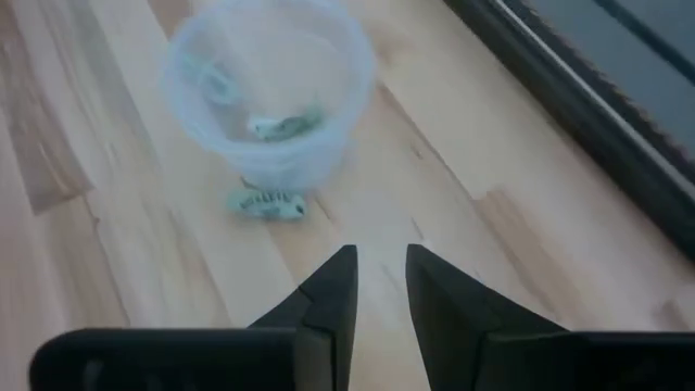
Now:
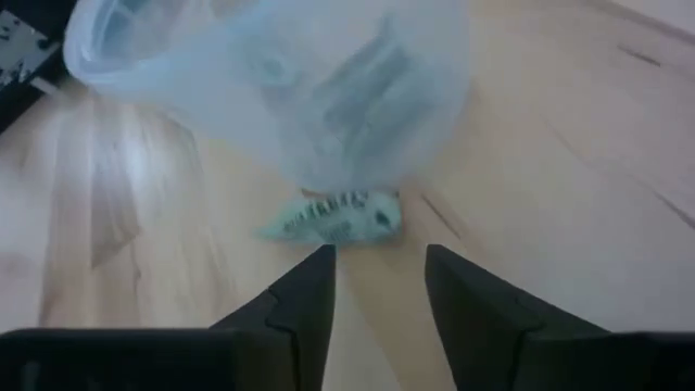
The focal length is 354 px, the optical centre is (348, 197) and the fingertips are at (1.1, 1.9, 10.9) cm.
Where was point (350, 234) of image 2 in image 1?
[279, 214]
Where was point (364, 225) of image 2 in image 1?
[289, 211]
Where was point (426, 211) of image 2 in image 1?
[317, 207]
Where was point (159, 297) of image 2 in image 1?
[124, 239]
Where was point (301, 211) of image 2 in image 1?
[251, 197]
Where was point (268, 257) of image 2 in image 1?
[220, 222]
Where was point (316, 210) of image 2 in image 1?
[262, 198]
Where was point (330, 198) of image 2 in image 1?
[270, 193]
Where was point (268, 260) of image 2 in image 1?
[220, 224]
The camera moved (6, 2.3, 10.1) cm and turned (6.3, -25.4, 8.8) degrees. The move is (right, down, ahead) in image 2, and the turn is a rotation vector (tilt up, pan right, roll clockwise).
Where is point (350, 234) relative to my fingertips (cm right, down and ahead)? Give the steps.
Match in image 1: (279, 214)
Lens distortion: small
Corrected for the turn = (279, 214) rotated by (-6.3, 25.4, -8.8) degrees = (445, 253)
Disparity in x = 445 - 350 = 95 px
Pixels from centre = 445 - 348 = 97 px
Depth = (focal length * move right - pixels from centre * move ahead) / disparity = (354 * 6 - 97 * 10.1) / 95 = (2124 - 979.7) / 95 = 1144.3 / 95 = 12.0 cm
Right of the camera = (x - centre x) * depth / focal length = (350 - 348) * 12.0 / 354 = 0.1 cm
Down from the camera = (y - centre y) * depth / focal length = (234 - 197) * 12.0 / 354 = 1.3 cm
From the fingertips = (right, down, depth) - fingertips = (0.1, 1.3, 12.0) - (1.1, 1.9, 10.9) = (-1.0, -0.6, 1.1) cm
Between the fingers? maybe
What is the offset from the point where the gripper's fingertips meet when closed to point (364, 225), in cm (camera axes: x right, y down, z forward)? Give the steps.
Match in image 1: (289, 211)
Lens distortion: small
Corrected for the turn = (289, 211) rotated by (-6.3, 25.4, -8.8) degrees = (455, 248)
Disparity in x = 455 - 364 = 91 px
Pixels from centre = 455 - 348 = 107 px
Depth = (focal length * move right - pixels from centre * move ahead) / disparity = (354 * 6 - 107 * 10.1) / 91 = (2124 - 1080.7) / 91 = 1043.3 / 91 = 11.5 cm
Right of the camera = (x - centre x) * depth / focal length = (364 - 348) * 11.5 / 354 = 0.5 cm
Down from the camera = (y - centre y) * depth / focal length = (225 - 197) * 11.5 / 354 = 0.9 cm
From the fingertips = (right, down, depth) - fingertips = (0.5, 0.9, 11.5) - (1.1, 1.9, 10.9) = (-0.6, -1.0, 0.6) cm
Between the fingers? maybe
